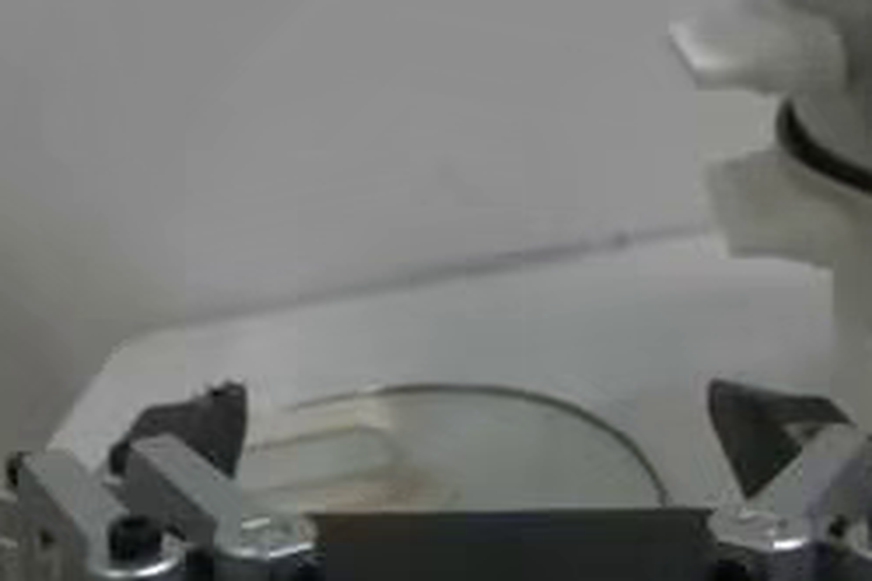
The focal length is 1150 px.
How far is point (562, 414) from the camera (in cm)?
54.7
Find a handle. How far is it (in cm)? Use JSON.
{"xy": [765, 47], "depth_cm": 35.8}
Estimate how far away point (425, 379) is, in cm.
61.6
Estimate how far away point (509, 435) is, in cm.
53.9
